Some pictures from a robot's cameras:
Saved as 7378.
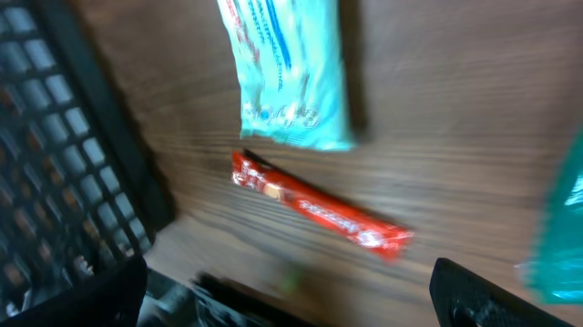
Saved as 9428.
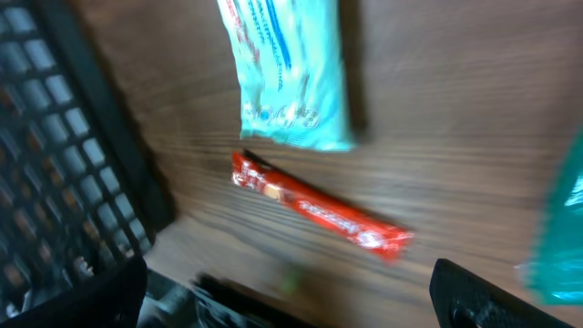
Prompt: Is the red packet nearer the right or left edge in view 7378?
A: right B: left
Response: A

